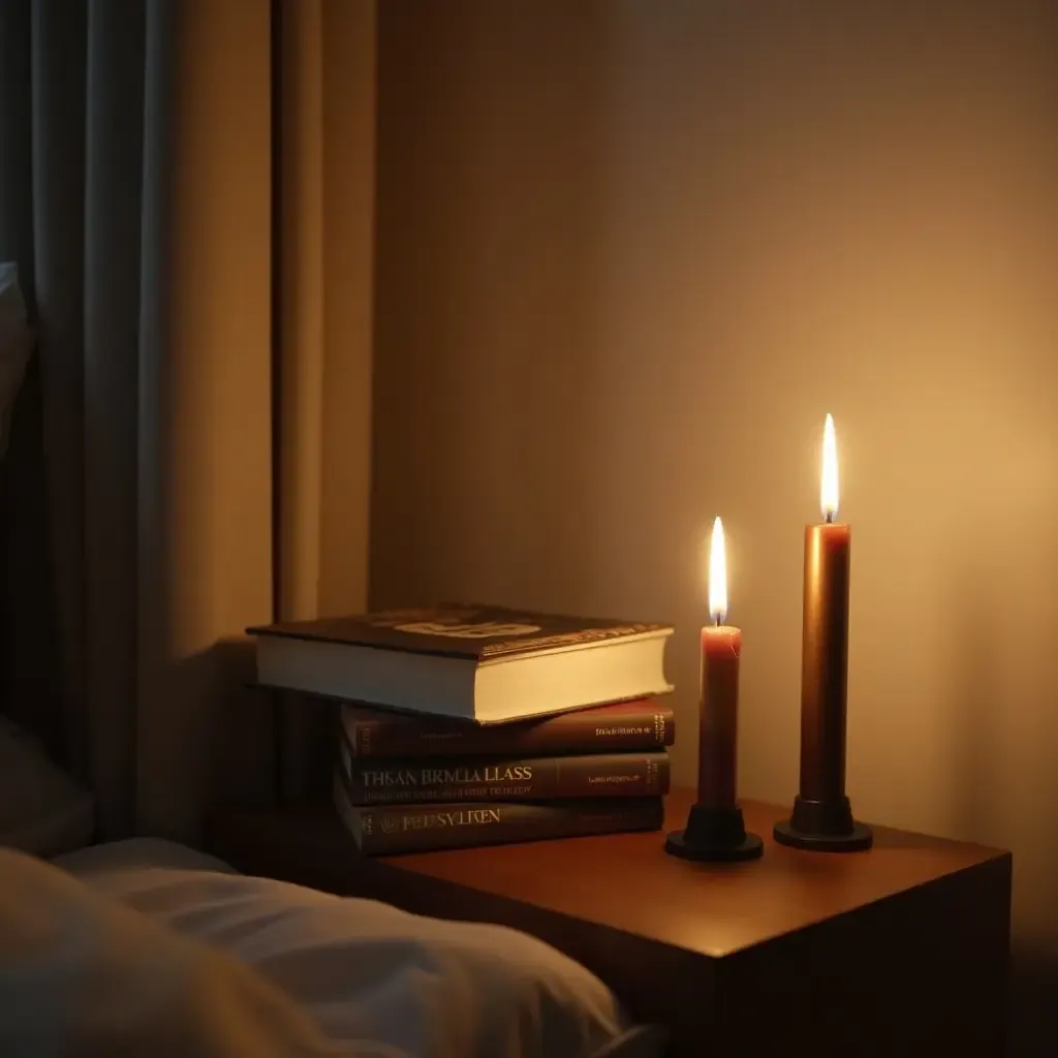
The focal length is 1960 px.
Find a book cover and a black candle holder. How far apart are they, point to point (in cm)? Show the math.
Book cover: at (463, 631), depth: about 127.7 cm
Black candle holder: at (714, 837), depth: about 114.8 cm
Gap in the image plane: about 18.9 cm
Depth gap = 127.7 - 114.8 = 12.9 cm
Distance = sqrt(gap in the image plane^2 + depth gap^2) = sqrt(18.9^2 + 12.9^2) = 22.9 cm
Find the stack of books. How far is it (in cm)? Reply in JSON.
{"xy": [485, 721], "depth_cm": 118.3}
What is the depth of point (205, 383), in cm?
136.0
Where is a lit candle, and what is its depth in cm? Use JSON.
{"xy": [826, 682], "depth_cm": 116.6}
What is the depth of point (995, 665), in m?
1.229
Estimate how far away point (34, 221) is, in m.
1.498
